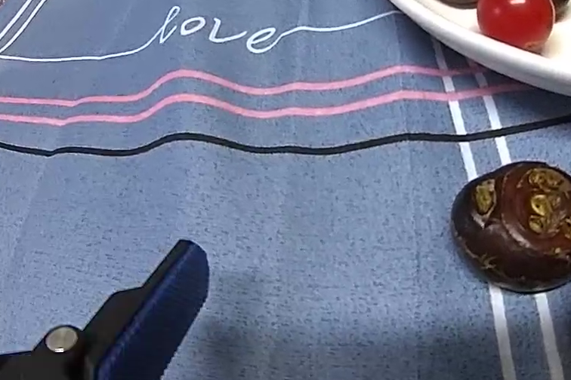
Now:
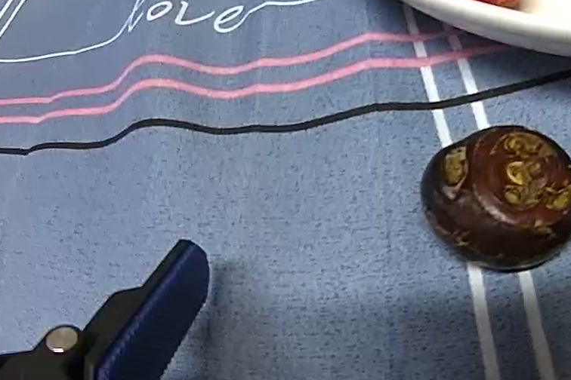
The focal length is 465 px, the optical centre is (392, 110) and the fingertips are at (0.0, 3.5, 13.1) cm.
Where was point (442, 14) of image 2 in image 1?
[469, 52]
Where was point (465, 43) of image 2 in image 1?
[490, 80]
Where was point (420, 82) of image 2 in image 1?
[448, 116]
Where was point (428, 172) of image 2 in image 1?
[459, 201]
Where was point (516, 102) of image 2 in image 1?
[536, 140]
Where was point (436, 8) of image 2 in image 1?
[464, 46]
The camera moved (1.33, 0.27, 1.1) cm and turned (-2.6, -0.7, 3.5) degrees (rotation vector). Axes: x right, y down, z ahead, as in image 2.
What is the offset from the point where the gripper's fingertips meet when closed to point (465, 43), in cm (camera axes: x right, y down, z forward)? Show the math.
In image 1: (490, 80)
Lens distortion: small
With the camera's turn undone = (490, 80) rotated by (2.6, 0.7, -3.5) degrees = (494, 52)
Parallax in x = 494 − 465 = 29 px
Pixels from centre = 494 − 392 = 102 px
Depth = (focal length × move right − pixels from centre × move ahead) ÷ parallax = (465 × 1.33 − 102 × 1.1) ÷ 29 = (618.45 − 112.2) ÷ 29 = 506.25 ÷ 29 = 17.5 cm
Right of the camera = (x − centre x) × depth ÷ focal length = (465 − 392) × 17.5 ÷ 465 = 2.7 cm
Down from the camera = (y − centre y) × depth ÷ focal length = (43 − 110) × 17.5 ÷ 465 = -2.5 cm
Offset = (right, down, depth) − fingertips = (2.7, -2.5, 17.5) − (0.0, 3.5, 13.1) = (2.7, -6.0, 4.4) cm
Would the fingertips close on that exact spot? no
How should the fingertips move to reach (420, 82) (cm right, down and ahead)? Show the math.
In image 1: (448, 116)
Lens distortion: small
With the camera's turn undone = (448, 116) rotated by (2.6, 0.7, -3.5) degrees = (453, 91)
Parallax in x = 453 − 420 = 33 px
Pixels from centre = 453 − 392 = 61 px
Depth = (focal length × move right − pixels from centre × move ahead) ÷ parallax = (465 × 1.33 − 61 × 1.1) ÷ 33 = (618.45 − 67.1) ÷ 33 = 551.35 ÷ 33 = 16.7 cm
Right of the camera = (x − centre x) × depth ÷ focal length = (420 − 392) × 16.7 ÷ 465 = 1.0 cm
Down from the camera = (y − centre y) × depth ÷ focal length = (82 − 110) × 16.7 ÷ 465 = -1.0 cm
Offset = (right, down, depth) − fingertips = (1.0, -1.0, 16.7) − (0.0, 3.5, 13.1) = (1.0, -4.5, 3.6) cm
Would the fingertips close on that exact spot? no
